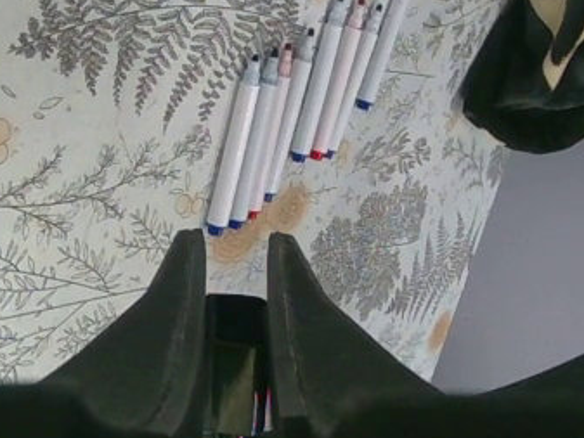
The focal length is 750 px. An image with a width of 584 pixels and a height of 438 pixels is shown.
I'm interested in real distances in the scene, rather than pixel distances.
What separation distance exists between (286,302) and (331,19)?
0.285 metres

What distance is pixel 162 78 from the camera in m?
0.291

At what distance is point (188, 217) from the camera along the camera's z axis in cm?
33.7

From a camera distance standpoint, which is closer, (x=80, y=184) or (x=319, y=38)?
(x=80, y=184)

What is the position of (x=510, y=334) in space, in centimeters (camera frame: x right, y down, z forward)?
(21.0, 11.0, 74.3)

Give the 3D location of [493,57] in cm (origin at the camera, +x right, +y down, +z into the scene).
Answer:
(14.7, -11.9, 54.7)

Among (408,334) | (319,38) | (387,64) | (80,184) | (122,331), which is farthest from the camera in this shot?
(408,334)

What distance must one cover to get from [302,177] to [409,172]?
0.432ft

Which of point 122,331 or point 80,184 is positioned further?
point 80,184

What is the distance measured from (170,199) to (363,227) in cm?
19.1

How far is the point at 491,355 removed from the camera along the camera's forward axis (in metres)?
0.757

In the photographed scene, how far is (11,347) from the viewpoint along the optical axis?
11.03 inches

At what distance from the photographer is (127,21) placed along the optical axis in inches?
10.48

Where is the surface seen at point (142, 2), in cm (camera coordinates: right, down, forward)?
(-5.5, -8.0, 26.8)

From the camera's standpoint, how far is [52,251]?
27.8 centimetres

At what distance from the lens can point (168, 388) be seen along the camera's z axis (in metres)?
0.075

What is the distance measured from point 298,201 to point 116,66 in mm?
162

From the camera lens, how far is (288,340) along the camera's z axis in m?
0.091

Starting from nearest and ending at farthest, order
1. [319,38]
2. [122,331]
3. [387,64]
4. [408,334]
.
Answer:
[122,331]
[319,38]
[387,64]
[408,334]

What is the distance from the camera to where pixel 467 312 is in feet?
2.502

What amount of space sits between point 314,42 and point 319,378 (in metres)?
0.308

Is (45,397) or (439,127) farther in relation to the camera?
(439,127)

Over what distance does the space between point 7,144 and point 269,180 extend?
0.149m
